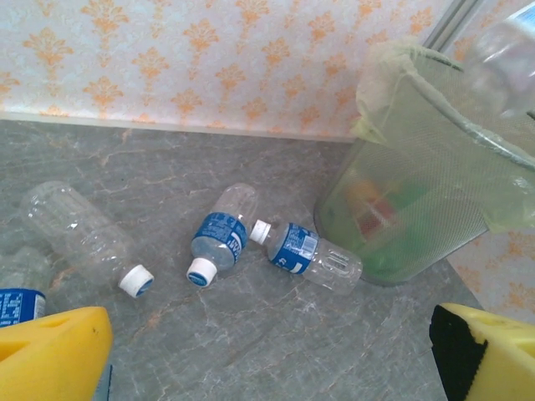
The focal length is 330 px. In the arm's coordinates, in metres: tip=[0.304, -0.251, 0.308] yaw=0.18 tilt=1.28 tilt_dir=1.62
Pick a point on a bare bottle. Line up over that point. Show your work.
Bare bottle: pixel (79, 230)
Going straight down, the gripper lands: below the image
Error right in the image ≈ -0.117 m
Error up in the image ≈ 0.183 m
Image right, in the arm's axes = (cos(yaw), sin(yaw)) = (cos(0.18), sin(0.18)) = (0.984, 0.179)
Image up, in the arm's axes = (-sin(yaw), cos(yaw)) = (-0.179, 0.984)
Move = error right · image right + error up · image up = -0.117 · (0.984, 0.179) + 0.183 · (-0.179, 0.984) = (-0.148, 0.159) m
Goal = tip + move = (0.304, -0.251) + (-0.148, 0.159) = (0.156, -0.092) m
Distance to move = √((-0.148)² + 0.159²) = 0.217 m
Already lined up (within 0.02 m)? 0.217 ≥ 0.02, so no
